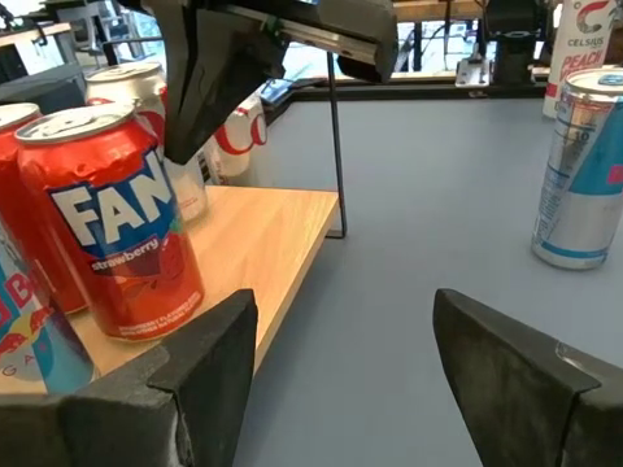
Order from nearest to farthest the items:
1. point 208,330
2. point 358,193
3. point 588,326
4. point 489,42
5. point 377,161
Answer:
point 208,330
point 588,326
point 358,193
point 377,161
point 489,42

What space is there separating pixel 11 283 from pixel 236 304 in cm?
11.9

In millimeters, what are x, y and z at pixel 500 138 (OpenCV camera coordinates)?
(250, -126, 558)

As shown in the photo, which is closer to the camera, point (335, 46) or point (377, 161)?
point (335, 46)

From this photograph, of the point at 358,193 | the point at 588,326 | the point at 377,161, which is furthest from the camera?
the point at 377,161

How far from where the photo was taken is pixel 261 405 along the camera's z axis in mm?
247

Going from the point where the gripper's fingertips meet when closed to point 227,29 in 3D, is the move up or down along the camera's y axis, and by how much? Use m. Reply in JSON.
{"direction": "up", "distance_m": 0.122}

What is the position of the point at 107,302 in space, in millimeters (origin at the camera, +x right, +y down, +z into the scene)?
(-107, 36, 218)

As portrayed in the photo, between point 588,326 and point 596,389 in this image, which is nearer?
point 596,389

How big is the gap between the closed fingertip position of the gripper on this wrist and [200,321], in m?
0.040

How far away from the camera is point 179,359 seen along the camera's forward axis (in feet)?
0.223

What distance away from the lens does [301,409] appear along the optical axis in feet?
0.792

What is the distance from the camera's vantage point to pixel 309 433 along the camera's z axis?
0.742 ft

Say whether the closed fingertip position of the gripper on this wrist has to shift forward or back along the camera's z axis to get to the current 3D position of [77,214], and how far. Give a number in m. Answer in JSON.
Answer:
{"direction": "forward", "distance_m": 0.081}

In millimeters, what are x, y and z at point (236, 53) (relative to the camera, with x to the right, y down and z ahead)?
(-38, -91, 212)

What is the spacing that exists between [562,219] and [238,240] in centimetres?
24.2

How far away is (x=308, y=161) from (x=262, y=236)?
0.822 feet

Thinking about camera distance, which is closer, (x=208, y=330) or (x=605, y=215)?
(x=208, y=330)

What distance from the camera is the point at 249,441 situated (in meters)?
0.226

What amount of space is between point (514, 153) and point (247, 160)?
1.081ft

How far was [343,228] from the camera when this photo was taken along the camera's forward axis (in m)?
0.400

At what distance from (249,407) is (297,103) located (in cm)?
64.4

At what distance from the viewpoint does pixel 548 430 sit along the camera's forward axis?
0.063 meters

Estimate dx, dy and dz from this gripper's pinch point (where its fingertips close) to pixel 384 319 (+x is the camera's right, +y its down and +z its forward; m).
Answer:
(0.044, 0.042, 0.193)

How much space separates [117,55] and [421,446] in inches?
180.36

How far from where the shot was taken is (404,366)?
0.262 m

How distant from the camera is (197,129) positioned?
0.717ft
